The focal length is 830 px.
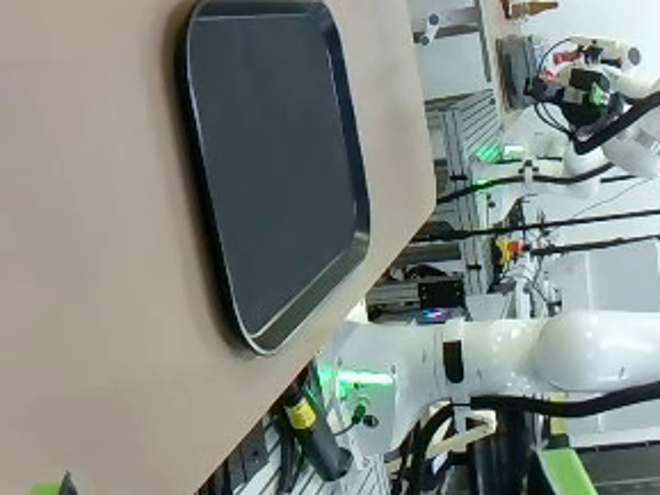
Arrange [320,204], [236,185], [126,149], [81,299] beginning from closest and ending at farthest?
[81,299], [126,149], [236,185], [320,204]

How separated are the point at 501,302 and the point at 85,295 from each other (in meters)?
2.488

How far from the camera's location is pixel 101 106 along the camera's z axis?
1.503 ft

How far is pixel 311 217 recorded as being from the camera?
790 mm

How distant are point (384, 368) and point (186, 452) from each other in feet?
1.943

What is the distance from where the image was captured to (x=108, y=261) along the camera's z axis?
0.451 metres

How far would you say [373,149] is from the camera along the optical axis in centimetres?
105.0

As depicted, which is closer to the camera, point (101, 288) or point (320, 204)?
point (101, 288)

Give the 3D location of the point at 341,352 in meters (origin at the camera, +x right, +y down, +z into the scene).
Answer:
(0.016, 0.143, 1.117)

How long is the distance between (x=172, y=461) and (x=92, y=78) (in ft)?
0.767

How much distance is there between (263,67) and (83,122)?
291 mm

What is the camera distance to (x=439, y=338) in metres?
1.079

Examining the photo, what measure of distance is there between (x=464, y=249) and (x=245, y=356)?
205.3 cm

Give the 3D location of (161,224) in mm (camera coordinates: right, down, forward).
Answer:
(-106, -14, 515)

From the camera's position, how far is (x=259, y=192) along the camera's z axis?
26.32 inches

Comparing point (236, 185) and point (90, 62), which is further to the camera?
point (236, 185)

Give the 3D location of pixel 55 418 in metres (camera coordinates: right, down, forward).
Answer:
(-0.134, 0.085, 0.388)

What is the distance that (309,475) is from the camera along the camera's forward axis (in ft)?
3.473

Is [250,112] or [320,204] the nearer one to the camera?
[250,112]

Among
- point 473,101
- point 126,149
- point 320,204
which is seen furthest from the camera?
point 473,101

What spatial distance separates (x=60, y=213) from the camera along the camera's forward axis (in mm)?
410

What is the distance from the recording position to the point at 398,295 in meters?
2.559

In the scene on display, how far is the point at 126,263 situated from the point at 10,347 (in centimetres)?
11.7
